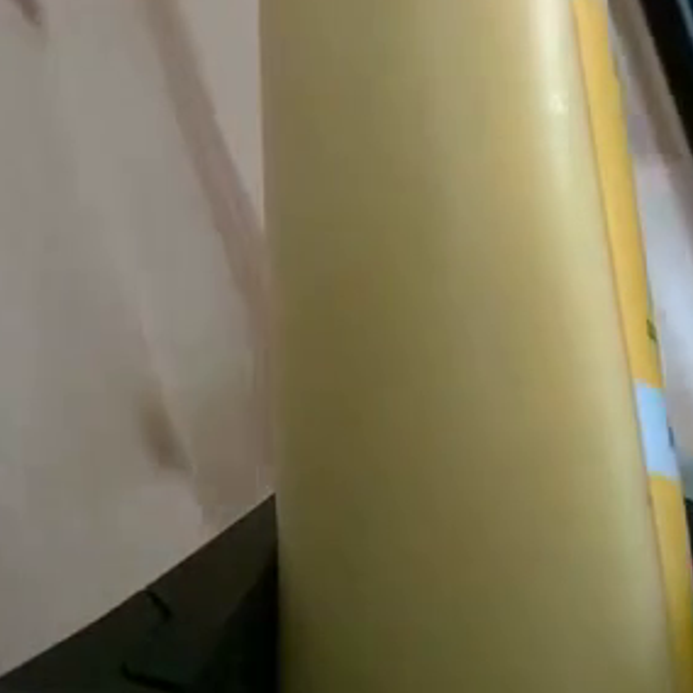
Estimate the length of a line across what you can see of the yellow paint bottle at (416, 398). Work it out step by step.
Actual size: about 4.0 cm
Edges: (280, 401), (660, 393)
Size in the image = sqrt((660 - 280)^2 + (401 - 393)^2) = 380 px
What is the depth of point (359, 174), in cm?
8.3
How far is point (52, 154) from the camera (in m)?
0.24
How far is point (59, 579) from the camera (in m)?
0.22
